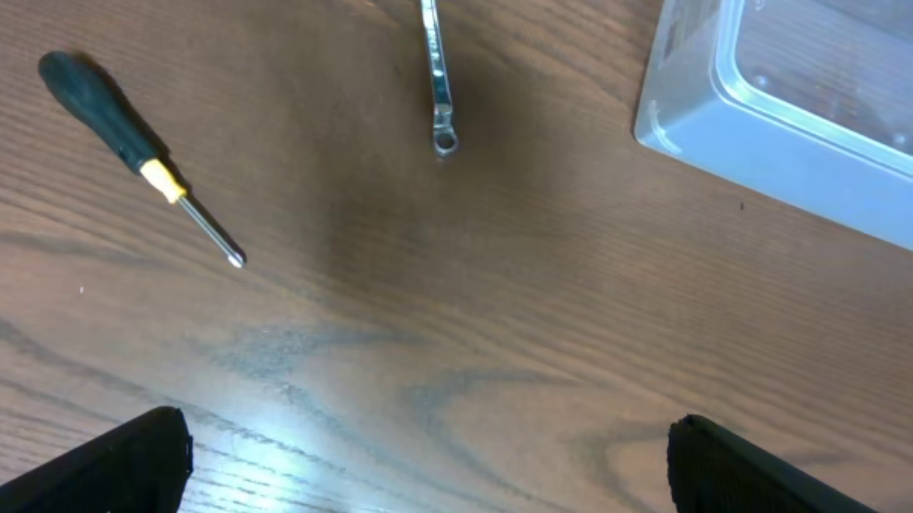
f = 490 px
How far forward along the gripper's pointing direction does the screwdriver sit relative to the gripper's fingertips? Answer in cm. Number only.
20.1
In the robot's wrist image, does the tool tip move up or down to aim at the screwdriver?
up
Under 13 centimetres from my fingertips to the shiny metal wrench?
No.
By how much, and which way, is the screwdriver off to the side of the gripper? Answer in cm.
left: 18.5
